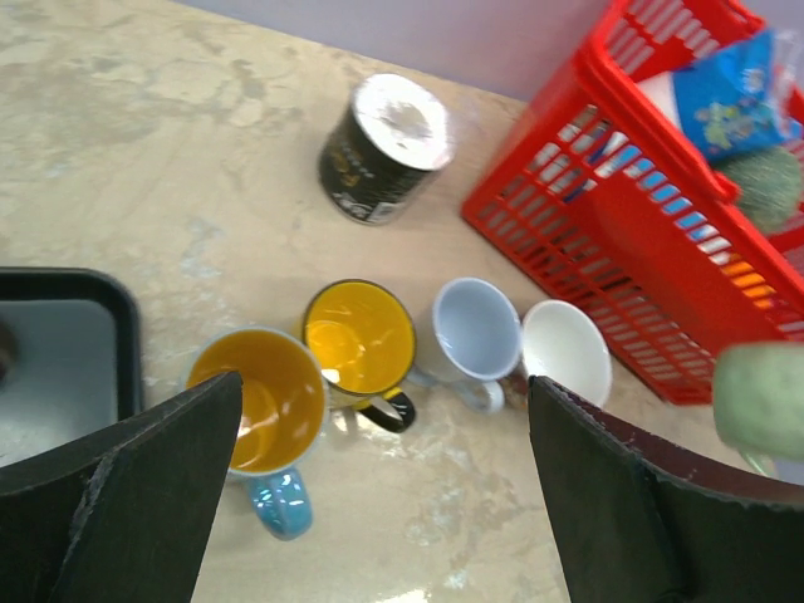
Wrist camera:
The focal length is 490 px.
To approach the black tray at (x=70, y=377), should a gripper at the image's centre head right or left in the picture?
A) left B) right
A)
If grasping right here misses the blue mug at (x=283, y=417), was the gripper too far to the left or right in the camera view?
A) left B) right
B)
